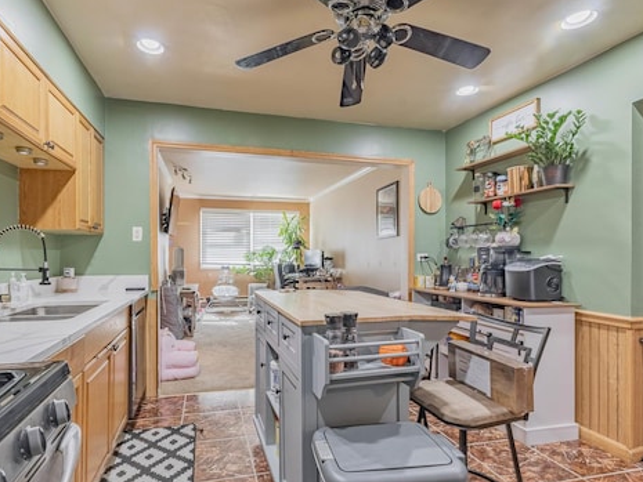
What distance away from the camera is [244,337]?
207 inches

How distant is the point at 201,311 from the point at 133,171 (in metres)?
4.71

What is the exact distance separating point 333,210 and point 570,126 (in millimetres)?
4968

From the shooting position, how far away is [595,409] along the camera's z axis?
2.54 meters

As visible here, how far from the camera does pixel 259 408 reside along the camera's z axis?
239 centimetres

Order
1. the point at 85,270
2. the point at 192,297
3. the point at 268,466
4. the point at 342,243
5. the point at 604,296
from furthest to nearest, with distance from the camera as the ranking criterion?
the point at 342,243
the point at 192,297
the point at 85,270
the point at 604,296
the point at 268,466

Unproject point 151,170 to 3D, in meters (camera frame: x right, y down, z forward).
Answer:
(-1.45, -0.59, 3.19)

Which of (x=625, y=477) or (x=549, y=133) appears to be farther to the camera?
(x=549, y=133)

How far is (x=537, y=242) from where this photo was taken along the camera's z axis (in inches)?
119

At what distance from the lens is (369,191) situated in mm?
5840

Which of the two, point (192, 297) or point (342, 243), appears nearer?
point (192, 297)

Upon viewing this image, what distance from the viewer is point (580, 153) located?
2731 millimetres

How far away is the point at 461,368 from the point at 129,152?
2945mm

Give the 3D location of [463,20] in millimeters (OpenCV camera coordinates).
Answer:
(769, -1208, 2238)

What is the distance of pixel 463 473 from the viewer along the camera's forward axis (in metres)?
1.18

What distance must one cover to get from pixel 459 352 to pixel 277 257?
23.1ft

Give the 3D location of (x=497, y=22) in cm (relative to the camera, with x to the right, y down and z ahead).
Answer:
(96, -120, 227)

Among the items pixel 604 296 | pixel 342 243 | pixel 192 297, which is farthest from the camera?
pixel 342 243

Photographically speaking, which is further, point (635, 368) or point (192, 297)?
point (192, 297)

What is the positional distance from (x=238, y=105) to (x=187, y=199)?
5.66 metres

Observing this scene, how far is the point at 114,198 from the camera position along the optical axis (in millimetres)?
3097

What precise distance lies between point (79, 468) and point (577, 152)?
11.0 feet

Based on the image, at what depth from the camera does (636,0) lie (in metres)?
2.11
